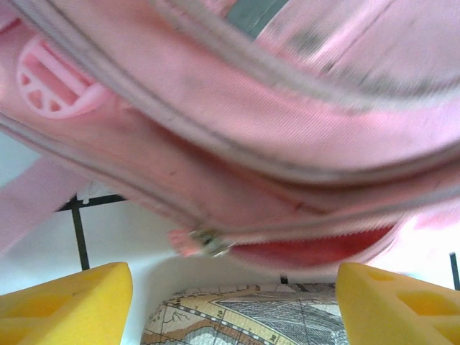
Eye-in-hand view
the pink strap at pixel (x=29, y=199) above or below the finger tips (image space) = above
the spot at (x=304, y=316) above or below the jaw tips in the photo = below
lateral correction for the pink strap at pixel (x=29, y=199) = left
